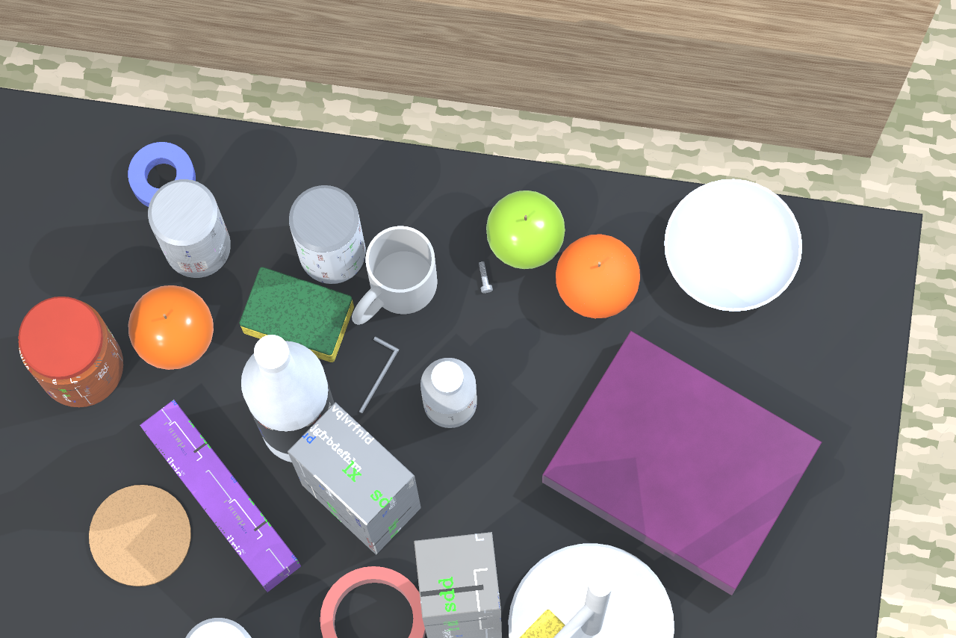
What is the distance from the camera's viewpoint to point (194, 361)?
2436 millimetres

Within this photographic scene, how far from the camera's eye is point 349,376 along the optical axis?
246.6 centimetres

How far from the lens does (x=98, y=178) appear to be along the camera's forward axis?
8.268 ft

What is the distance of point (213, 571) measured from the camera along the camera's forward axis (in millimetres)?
2421

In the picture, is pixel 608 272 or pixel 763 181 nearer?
pixel 608 272

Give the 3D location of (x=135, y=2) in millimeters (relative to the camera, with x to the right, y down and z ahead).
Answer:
(-416, -385, 3069)

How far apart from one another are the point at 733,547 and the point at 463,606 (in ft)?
1.05

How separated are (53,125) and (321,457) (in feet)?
1.64

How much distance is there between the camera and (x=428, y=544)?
7.226 ft

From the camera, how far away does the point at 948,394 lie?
10.317 ft

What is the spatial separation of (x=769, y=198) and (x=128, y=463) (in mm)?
676

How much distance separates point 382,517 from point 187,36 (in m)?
1.05

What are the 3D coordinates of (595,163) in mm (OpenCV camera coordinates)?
(150, -199, 3226)

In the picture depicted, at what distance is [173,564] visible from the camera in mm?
2419

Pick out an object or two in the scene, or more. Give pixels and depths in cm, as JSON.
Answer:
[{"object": "box", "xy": [680, 462], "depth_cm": 240.0}, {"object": "can", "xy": [327, 234], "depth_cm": 237.6}]

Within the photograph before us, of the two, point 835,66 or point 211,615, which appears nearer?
point 211,615

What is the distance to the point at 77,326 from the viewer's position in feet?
7.72

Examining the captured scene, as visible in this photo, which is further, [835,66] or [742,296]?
[835,66]
